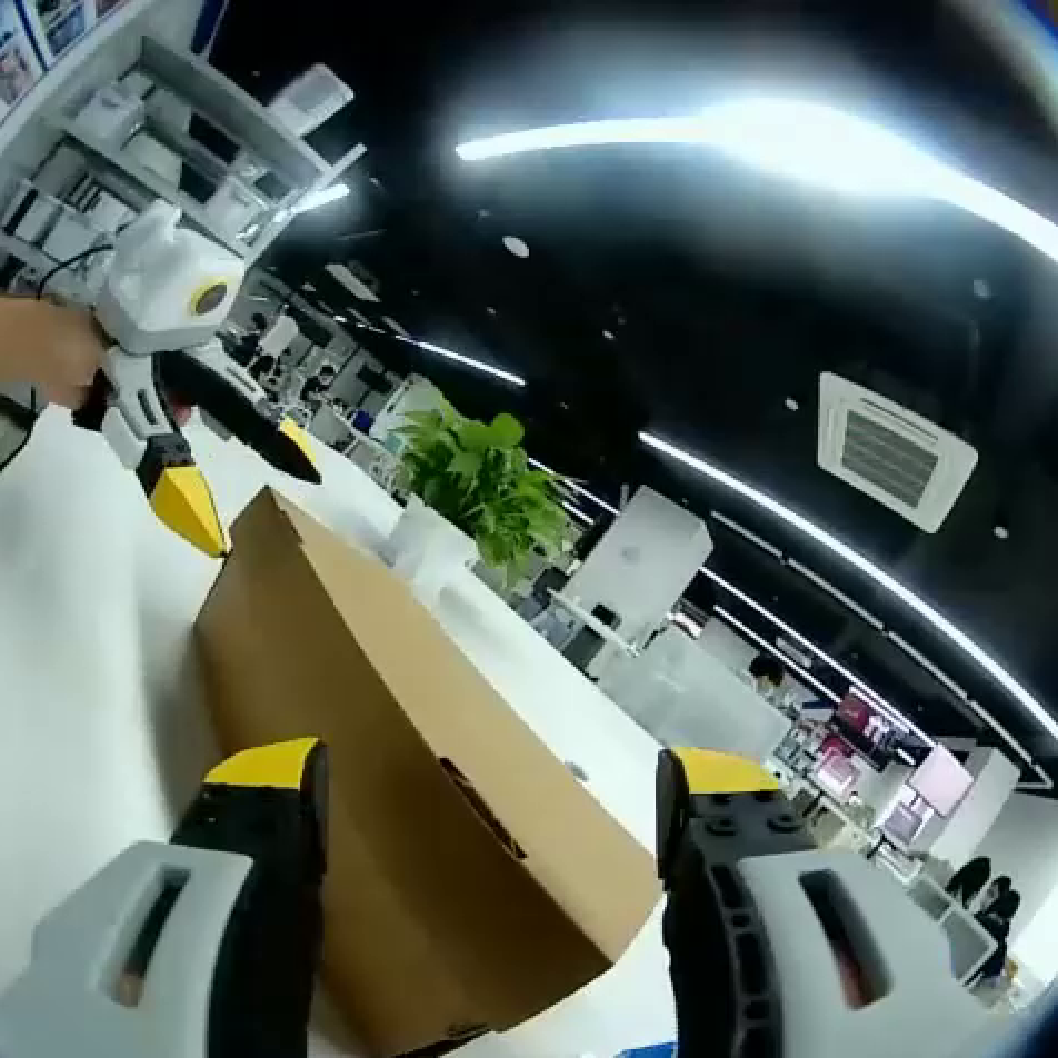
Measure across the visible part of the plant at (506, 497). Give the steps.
Real span ≈ 35.4 cm
Endpoints: (418, 411), (558, 547)
Span in pixels = √((558 - 418)² + (547 - 411)²) = 195 px
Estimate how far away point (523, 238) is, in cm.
276.7
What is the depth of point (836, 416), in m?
1.896
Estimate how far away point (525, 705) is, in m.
0.616
